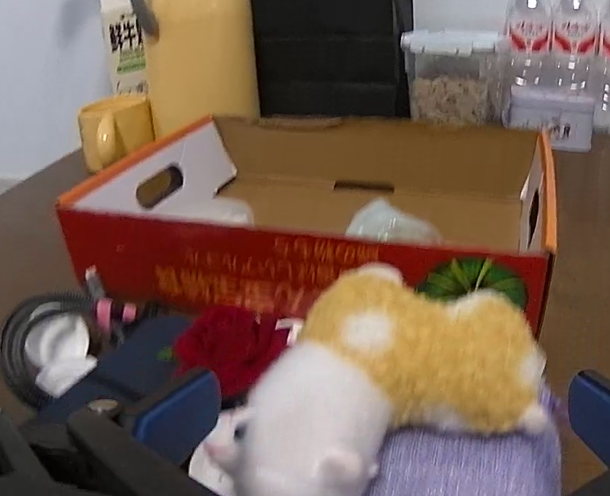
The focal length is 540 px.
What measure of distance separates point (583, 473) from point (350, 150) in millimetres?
363

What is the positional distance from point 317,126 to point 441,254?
274 millimetres

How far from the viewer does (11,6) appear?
975 mm

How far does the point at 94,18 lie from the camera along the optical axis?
2.988 feet

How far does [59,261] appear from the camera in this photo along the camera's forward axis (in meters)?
0.444

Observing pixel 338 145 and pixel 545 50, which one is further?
pixel 545 50

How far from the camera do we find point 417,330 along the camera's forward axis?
19.8 cm

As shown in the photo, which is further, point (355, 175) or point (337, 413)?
point (355, 175)

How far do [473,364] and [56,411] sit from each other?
18.6 cm

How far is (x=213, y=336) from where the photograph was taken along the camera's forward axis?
0.792ft

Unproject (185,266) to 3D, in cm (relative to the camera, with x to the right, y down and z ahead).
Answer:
(-7.5, 1.1, 33.2)

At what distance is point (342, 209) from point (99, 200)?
0.688 ft

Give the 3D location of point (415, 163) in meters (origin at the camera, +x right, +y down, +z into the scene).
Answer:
(0.100, -0.078, 0.482)

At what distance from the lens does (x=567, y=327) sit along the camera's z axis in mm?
300

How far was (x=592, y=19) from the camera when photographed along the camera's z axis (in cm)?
58.8

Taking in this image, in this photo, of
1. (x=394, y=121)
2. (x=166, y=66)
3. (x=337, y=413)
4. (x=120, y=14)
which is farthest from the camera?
(x=120, y=14)

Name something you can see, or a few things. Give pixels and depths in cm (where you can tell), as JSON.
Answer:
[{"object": "plush toy", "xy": [394, 375], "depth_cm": 19.3}, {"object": "red cardboard box", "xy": [308, 281]}, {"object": "lilac cloth", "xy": [467, 469], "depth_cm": 19.3}]

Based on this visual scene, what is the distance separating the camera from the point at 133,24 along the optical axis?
0.697m
